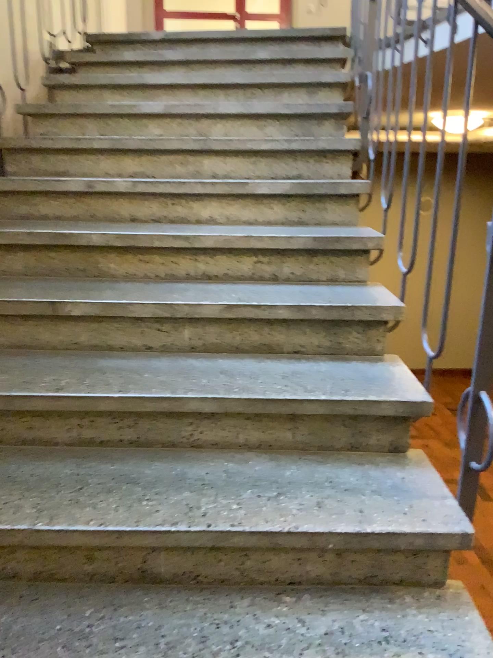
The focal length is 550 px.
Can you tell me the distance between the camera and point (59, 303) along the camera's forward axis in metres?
1.64

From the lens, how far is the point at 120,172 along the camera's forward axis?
2330 millimetres

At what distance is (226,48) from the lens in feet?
10.5

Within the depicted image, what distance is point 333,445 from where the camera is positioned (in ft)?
4.67

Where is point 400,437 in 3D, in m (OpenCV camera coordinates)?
(0.40, 0.30, 1.40)

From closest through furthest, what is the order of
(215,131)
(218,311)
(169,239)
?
(218,311) < (169,239) < (215,131)

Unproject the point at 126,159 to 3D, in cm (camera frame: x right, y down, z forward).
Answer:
(-53, -71, 239)

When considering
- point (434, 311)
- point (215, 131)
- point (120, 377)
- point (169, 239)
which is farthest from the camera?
point (215, 131)

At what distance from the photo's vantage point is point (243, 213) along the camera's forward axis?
7.03 feet

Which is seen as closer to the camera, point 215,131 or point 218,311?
point 218,311

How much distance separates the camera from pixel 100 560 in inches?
46.9

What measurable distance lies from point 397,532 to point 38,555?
30.6 inches

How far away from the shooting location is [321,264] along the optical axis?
1884 mm

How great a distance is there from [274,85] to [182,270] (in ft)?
4.98

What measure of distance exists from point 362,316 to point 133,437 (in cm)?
73

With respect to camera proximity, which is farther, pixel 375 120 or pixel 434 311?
pixel 375 120

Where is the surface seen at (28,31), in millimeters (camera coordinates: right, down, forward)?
(-1260, -1687, 3164)

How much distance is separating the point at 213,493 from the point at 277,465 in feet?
0.67

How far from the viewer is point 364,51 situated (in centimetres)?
203

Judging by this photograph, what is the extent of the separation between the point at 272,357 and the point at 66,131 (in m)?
1.62

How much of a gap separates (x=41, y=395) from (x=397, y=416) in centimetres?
91

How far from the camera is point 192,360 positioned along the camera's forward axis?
1570 millimetres

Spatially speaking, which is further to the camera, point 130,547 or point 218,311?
point 218,311
